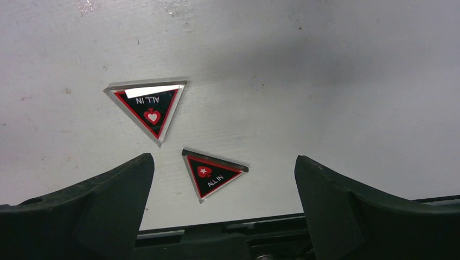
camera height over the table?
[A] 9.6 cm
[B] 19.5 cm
[B]
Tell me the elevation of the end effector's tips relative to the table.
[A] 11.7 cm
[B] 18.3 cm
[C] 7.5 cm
[C]
